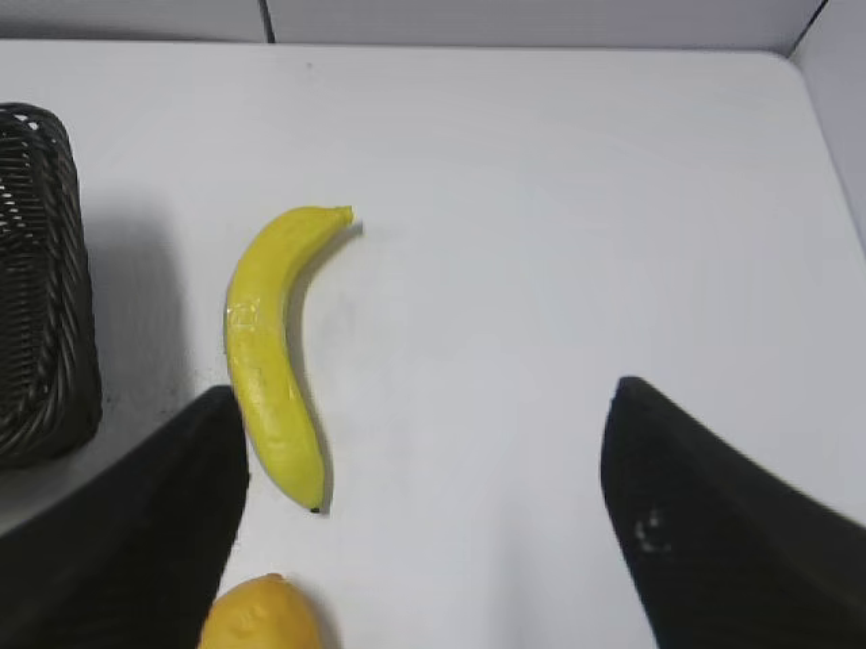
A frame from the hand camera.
Q: Is the gripper going to be short of the fat orange-yellow fruit seen at 263,614 even after moving 20 centimetres in the direction it points? Yes or no?
A: no
Q: What distance along the pointing axis separates the jaws from the banana seen at 280,431? I need it in cm. A rough figure will do.
A: 17 centimetres
Q: Which way is the fat orange-yellow fruit seen at 263,614, left or right of the gripper jaws?
A: left
Q: Which way is the banana seen at 280,431, left or right of the gripper jaws?
A: left
Q: My camera shows the fat orange-yellow fruit seen at 263,614; should I move up or down in this frame to point straight at it?
A: down
